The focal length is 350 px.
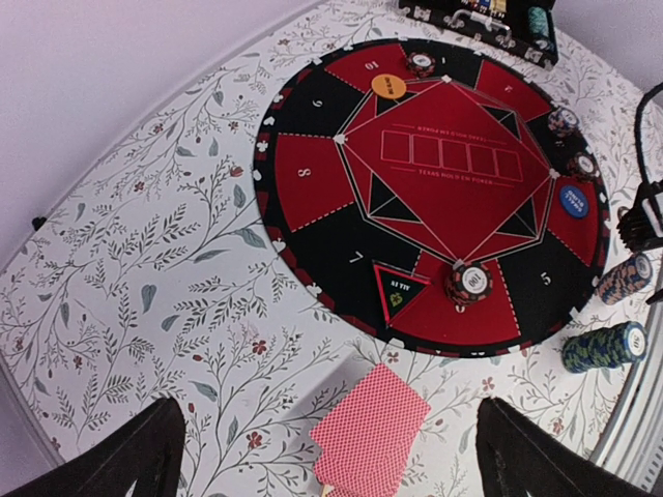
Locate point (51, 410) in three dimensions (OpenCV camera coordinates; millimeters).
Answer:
(-315, 190, 284)

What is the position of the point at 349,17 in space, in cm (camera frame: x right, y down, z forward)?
(3.7, -39.2, 52.5)

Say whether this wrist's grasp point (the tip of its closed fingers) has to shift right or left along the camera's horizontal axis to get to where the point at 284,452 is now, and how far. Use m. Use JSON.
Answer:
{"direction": "left", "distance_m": 0.041}

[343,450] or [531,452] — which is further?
[343,450]

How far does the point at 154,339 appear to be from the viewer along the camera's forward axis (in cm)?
32.3

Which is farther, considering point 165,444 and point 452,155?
point 452,155

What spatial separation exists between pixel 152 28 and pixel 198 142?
17.0cm

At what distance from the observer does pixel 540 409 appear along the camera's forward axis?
29.5 cm

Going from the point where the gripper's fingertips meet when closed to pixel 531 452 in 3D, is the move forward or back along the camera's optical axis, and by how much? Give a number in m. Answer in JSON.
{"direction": "back", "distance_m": 0.032}

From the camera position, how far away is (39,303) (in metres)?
0.331

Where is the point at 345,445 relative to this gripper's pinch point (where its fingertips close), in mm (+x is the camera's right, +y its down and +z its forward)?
(14, 114, 163)

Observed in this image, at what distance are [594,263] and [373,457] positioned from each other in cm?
34.4

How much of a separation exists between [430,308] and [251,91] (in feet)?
1.183

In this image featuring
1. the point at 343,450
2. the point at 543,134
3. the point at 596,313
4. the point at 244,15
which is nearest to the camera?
the point at 343,450

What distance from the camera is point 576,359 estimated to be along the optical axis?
0.291 metres

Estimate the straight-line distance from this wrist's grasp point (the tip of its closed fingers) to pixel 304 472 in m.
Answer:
0.244

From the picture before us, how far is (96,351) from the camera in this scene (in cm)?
31.4

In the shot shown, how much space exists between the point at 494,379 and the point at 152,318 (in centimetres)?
35.4

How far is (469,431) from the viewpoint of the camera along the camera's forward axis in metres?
0.291

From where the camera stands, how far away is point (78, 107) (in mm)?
343

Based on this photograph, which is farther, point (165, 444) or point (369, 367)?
point (369, 367)

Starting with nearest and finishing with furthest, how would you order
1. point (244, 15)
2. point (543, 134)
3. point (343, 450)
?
point (343, 450)
point (543, 134)
point (244, 15)

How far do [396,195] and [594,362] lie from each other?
0.280 meters

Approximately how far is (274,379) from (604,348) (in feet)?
1.042

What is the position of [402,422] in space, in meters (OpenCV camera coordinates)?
(0.062, 0.150, 0.265)

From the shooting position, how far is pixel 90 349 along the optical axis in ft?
1.033

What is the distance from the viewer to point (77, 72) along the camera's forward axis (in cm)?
31.1
